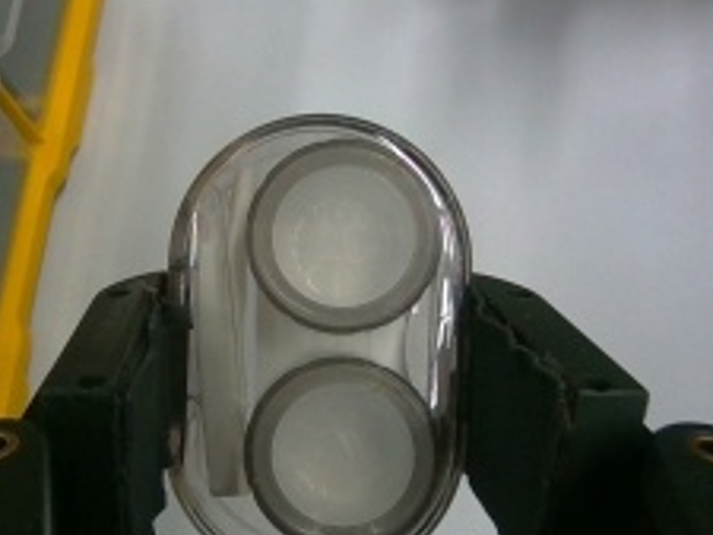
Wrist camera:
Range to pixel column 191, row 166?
about 38 cm
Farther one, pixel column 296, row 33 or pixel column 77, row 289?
pixel column 296, row 33
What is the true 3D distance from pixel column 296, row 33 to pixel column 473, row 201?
about 14 cm
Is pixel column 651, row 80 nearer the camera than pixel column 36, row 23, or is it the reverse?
pixel column 36, row 23
